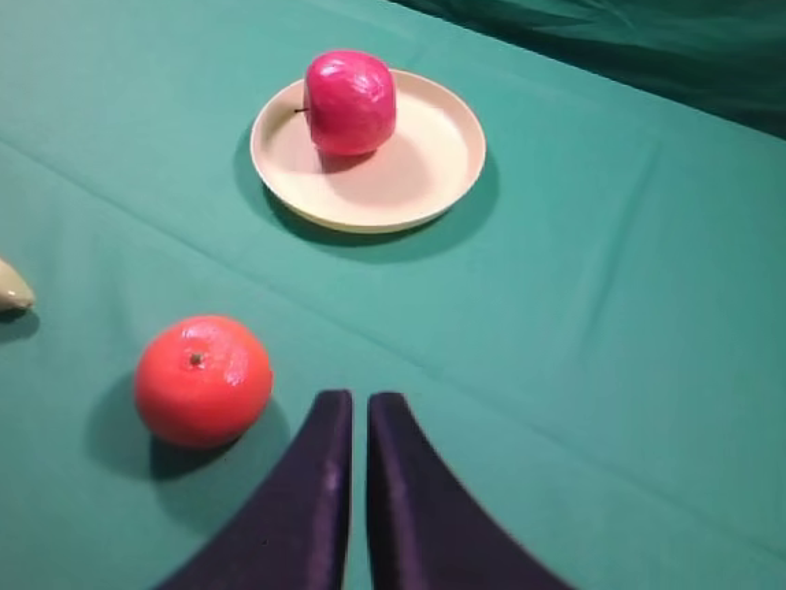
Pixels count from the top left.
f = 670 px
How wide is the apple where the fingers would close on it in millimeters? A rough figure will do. 67 millimeters
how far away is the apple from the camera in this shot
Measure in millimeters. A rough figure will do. 483 millimeters
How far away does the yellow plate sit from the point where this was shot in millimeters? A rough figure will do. 541 millimeters
